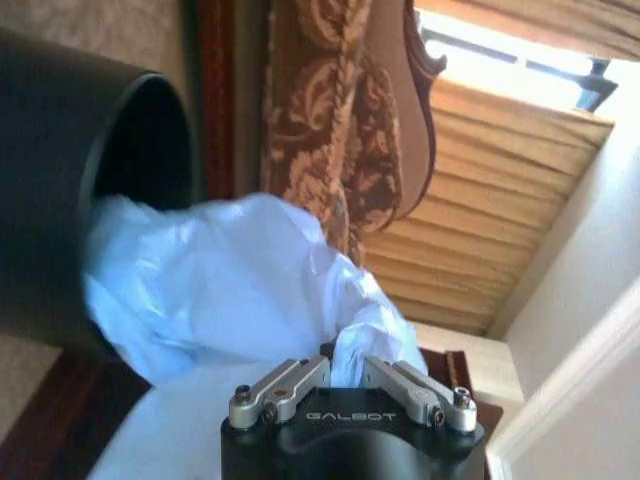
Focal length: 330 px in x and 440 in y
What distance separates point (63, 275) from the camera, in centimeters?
24.3 centimeters
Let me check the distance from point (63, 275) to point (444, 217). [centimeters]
280.6 centimeters
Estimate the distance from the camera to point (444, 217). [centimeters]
276.5 centimeters
